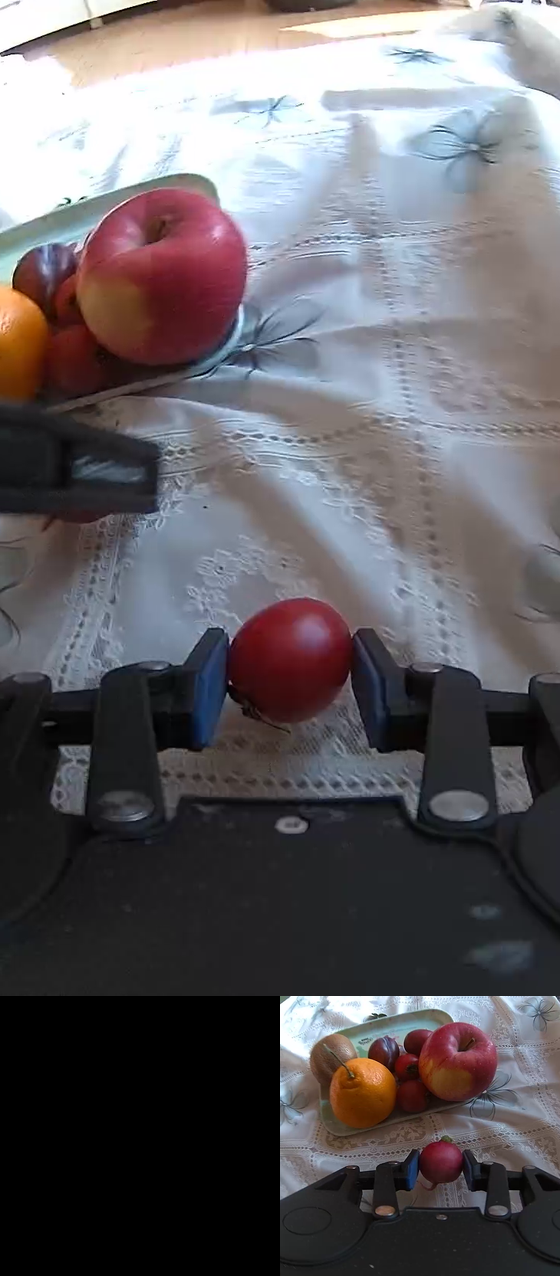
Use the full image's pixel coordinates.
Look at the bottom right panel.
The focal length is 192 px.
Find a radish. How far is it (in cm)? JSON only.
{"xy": [441, 1163], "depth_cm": 13.0}
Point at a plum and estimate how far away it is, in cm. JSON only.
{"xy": [384, 1050], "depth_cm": 19.7}
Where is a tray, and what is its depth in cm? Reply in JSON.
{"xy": [379, 1021], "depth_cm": 23.8}
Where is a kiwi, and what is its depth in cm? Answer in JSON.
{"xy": [324, 1063], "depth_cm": 17.4}
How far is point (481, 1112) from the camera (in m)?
0.20
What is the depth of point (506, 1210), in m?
0.06
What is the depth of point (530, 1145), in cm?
18.0
